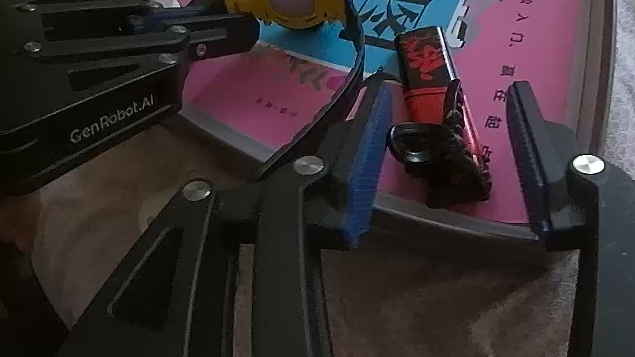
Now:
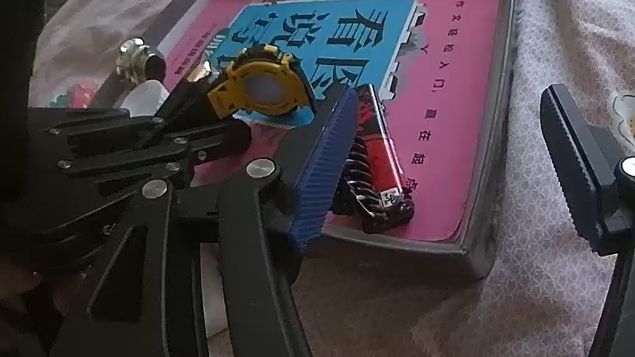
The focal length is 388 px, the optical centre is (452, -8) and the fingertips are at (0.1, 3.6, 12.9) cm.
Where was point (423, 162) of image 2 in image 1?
[498, 126]
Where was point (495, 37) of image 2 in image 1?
out of view
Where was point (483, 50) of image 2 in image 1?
[565, 8]
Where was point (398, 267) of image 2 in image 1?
[460, 251]
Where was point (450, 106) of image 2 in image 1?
[530, 65]
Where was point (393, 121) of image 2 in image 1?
[463, 74]
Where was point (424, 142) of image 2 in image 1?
[500, 103]
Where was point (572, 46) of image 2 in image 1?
out of view
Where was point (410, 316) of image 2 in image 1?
[467, 307]
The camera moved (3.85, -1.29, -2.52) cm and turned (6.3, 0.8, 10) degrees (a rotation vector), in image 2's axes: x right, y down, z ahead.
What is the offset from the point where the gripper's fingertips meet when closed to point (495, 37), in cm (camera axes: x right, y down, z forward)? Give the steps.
Same point in image 1: out of view, so can't triangulate
Depth ≈ 21.2 cm
Right of the camera = (x − centre x) × depth / focal length = (495 − 452) × 21.2 / 388 = 2.3 cm
Down from the camera = (y − centre y) × depth / focal length = (37 − (-8)) × 21.2 / 388 = 2.5 cm
Offset = (right, down, depth) − fingertips = (2.3, 2.5, 21.2) − (0.1, 3.6, 12.9) = (2.2, -1.1, 8.3) cm
Between the fingers? no
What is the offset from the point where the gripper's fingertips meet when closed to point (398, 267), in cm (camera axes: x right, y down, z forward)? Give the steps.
Same point in image 1: (460, 251)
Lens distortion: too large to triangulate
Depth ≈ 12.5 cm
Right of the camera ≈ -2.2 cm
Down from the camera ≈ 11.0 cm
Offset = (right, down, depth) − fingertips = (-2.2, 11.0, 12.5) − (0.1, 3.6, 12.9) = (-2.3, 7.4, -0.4) cm
Between the fingers? no
